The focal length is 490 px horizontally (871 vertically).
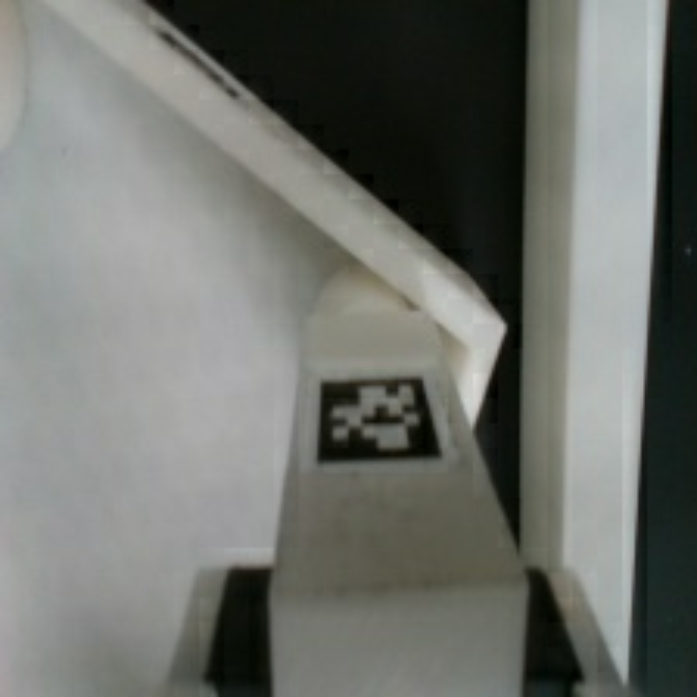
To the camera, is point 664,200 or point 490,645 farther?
point 664,200

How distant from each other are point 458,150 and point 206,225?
0.074m

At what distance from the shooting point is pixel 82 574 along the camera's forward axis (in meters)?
0.156

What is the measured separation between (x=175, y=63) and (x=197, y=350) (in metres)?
0.051

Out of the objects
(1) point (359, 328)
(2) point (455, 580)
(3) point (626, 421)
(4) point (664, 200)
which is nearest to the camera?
(2) point (455, 580)

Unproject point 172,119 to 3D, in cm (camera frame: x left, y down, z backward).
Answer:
(4.9, -3.4, -13.4)

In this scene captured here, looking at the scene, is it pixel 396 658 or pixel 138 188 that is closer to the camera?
pixel 396 658

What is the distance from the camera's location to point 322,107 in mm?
139

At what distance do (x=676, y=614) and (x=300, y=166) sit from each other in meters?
0.159

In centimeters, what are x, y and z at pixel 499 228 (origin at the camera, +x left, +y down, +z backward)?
(-4.4, -1.9, -14.8)

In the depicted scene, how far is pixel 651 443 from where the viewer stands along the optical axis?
163 millimetres

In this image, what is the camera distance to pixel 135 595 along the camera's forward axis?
15.8 centimetres

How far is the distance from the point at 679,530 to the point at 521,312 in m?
0.074

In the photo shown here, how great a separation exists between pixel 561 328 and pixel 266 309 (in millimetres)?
81

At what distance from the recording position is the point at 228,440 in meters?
0.151

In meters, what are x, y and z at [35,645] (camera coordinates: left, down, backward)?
(0.103, 0.055, -0.159)

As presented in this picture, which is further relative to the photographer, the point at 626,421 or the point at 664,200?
the point at 664,200

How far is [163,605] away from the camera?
0.523 ft

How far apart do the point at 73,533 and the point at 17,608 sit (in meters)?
0.025

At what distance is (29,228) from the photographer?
13.7 centimetres

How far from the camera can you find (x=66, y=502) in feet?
0.498

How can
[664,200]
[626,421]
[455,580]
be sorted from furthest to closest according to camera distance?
[664,200]
[626,421]
[455,580]

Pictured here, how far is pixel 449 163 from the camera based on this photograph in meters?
0.144
